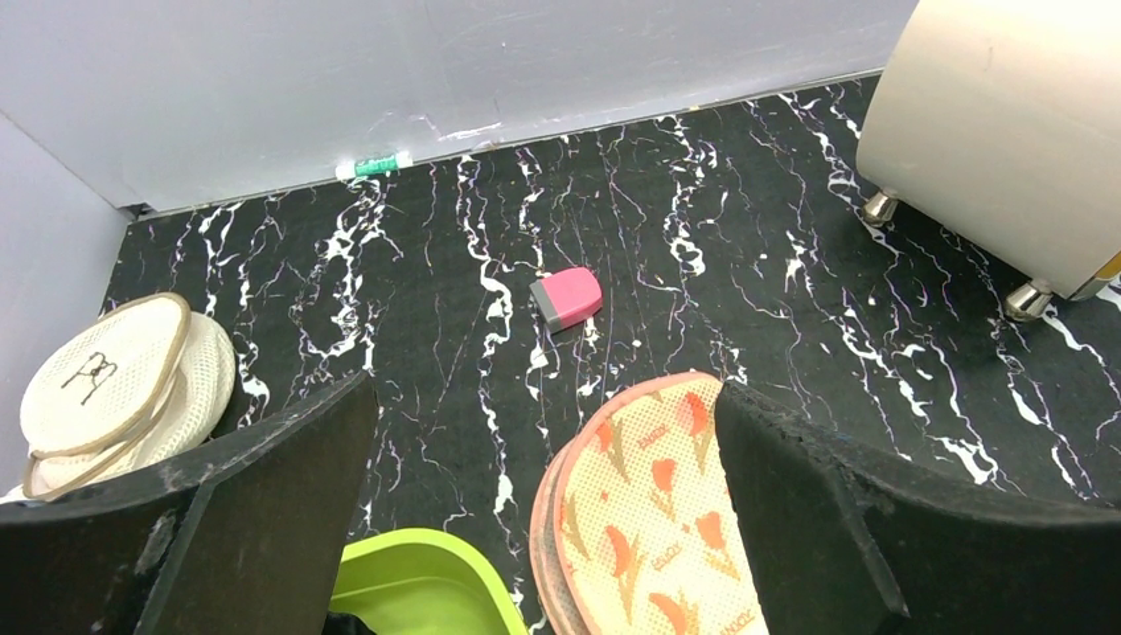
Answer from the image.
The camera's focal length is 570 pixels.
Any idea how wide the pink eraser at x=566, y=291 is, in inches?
2.1 in.
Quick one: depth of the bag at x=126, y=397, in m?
0.438 m.
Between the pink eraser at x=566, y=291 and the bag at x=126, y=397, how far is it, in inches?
13.9 in.
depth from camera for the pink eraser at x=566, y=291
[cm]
46.7 cm.
